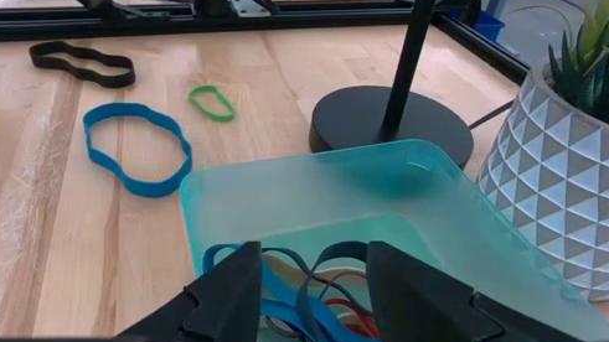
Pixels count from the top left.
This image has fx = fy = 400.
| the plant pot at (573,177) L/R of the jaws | Right. |
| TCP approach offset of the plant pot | 12.2 centimetres. |
